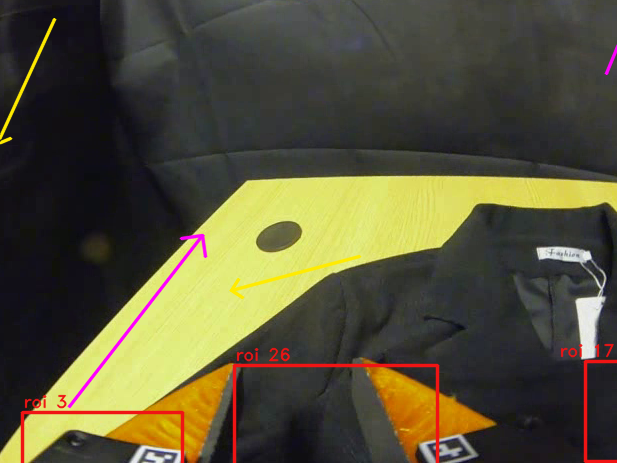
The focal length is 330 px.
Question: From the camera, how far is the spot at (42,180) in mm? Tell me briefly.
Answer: Depth: 509 mm.

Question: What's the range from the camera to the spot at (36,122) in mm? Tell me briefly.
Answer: About 475 mm from the camera.

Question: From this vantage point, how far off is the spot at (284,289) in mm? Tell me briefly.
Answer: 255 mm from the camera.

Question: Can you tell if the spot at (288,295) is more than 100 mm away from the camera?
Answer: Yes.

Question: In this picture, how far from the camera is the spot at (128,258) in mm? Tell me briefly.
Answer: 723 mm or so.

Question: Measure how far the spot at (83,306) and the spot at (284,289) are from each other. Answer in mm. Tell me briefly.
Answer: Looks like 605 mm.

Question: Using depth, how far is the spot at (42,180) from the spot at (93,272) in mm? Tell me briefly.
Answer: Around 267 mm.

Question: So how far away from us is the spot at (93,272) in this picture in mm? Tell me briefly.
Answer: About 628 mm.

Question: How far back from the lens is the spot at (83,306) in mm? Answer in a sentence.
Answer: It's about 594 mm away.

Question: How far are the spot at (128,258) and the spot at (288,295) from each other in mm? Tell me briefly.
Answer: Looks like 638 mm.

